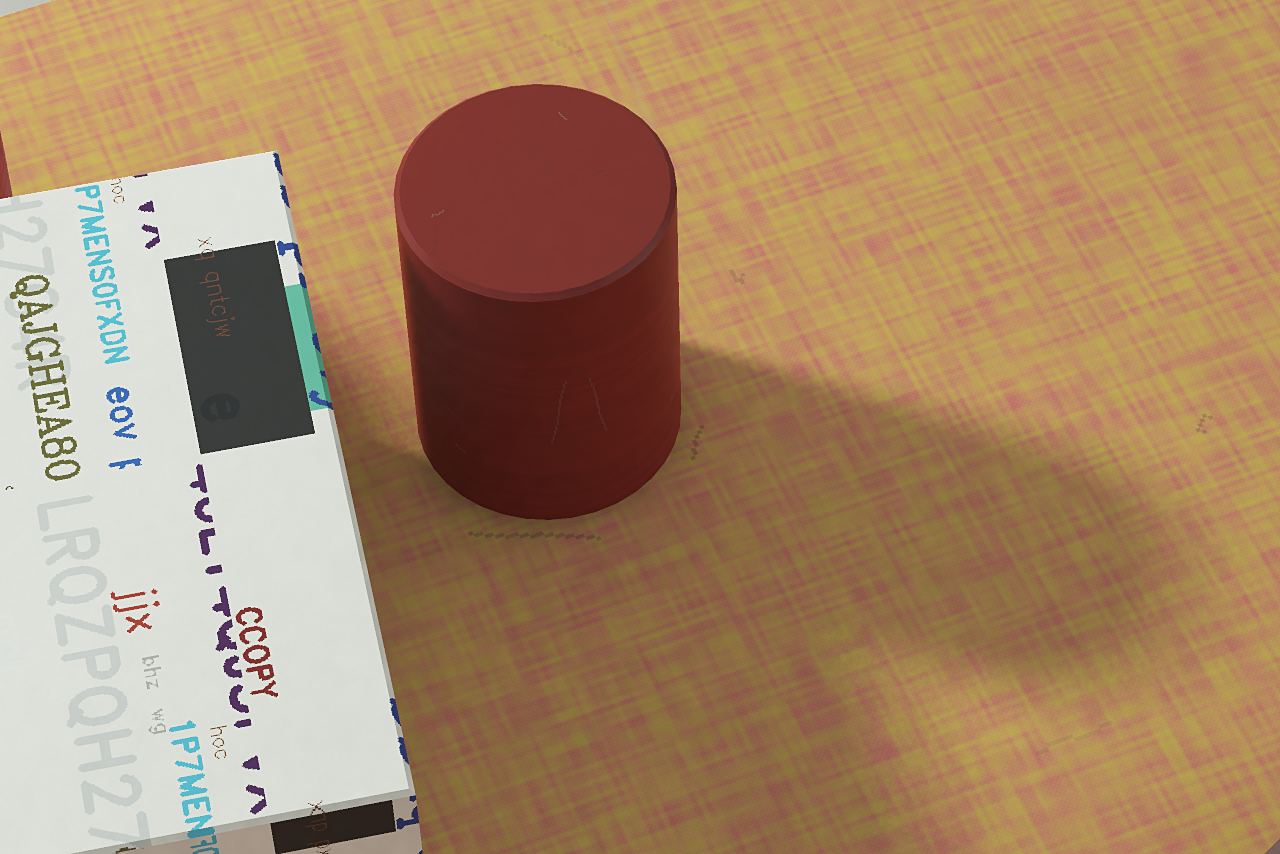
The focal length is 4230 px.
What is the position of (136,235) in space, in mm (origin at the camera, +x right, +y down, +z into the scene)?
(-78, -30, 658)

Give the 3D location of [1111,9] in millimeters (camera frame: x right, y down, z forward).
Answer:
(87, -77, 779)

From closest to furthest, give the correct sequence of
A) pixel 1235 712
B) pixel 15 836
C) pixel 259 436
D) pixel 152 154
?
pixel 15 836
pixel 259 436
pixel 1235 712
pixel 152 154

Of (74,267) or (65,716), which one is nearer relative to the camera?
(65,716)

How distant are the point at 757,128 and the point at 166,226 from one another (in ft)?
0.468

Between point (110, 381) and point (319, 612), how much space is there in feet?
0.179

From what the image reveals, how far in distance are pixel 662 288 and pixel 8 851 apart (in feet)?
0.498

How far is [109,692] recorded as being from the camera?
0.608 meters

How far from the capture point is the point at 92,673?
610mm

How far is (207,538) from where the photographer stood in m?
0.623

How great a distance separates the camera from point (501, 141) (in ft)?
2.238

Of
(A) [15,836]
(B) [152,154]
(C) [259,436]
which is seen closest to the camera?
(A) [15,836]

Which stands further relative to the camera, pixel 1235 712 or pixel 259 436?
pixel 1235 712

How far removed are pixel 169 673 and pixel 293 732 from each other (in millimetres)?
21

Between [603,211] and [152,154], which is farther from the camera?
[152,154]

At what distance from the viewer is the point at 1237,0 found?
0.779 meters

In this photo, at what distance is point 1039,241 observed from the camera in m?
0.746

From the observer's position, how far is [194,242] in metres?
0.657

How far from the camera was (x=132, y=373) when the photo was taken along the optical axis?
64.2 centimetres

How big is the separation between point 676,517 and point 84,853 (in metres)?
0.153

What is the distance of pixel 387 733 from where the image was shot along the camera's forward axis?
0.602 metres

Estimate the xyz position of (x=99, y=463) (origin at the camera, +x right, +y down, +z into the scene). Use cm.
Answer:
(-8.1, 0.5, 63.2)

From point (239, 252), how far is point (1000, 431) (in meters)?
0.143
